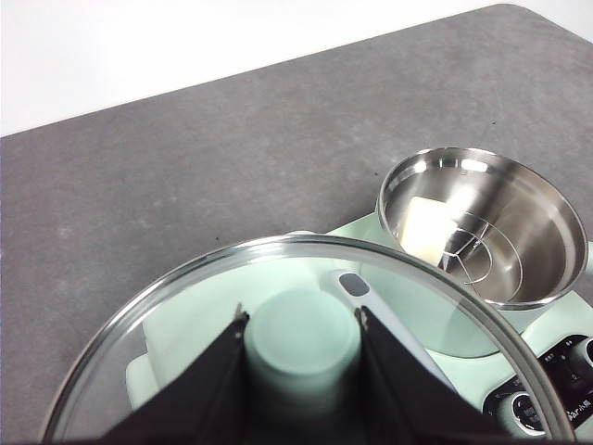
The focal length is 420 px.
How far does the smooth cream bun at x=425, y=227 lie from the point of view of this shot (inches)? No need to be exact. Number only. -> 14
How far does the small steamer at x=482, y=223 lie from the point of view of this shot (inches)? No need to be exact. Number only. -> 16
How far does the point at x=463, y=400 lie from the point of view of this shot (inches)? No need to be exact. Number only. -> 3
How far does the point at x=273, y=241 lie from the point of view of this shot (inches)? No need to be exact. Number only. -> 7
How far does the point at x=24, y=303 lie from the point of view of this shot (inches)? No need to be exact. Number only. -> 16
How far does the point at x=510, y=412 lie from the point of view of this shot (inches)? No need to be exact. Number only. -> 12
Depth check: which is nearer the camera, the point at x=576, y=376 or the point at x=163, y=86? -> point at x=576, y=376
